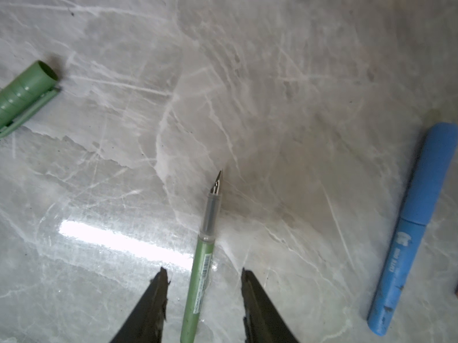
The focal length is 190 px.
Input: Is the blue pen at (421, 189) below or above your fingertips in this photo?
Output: Above
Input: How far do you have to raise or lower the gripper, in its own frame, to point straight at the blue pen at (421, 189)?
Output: Up by 2.4cm
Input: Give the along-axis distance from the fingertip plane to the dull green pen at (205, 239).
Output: About 3.8cm
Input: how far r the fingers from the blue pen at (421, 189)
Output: About 14.5cm
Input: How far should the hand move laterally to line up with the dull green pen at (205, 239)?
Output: Right by 0.4cm
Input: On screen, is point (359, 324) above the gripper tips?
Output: No
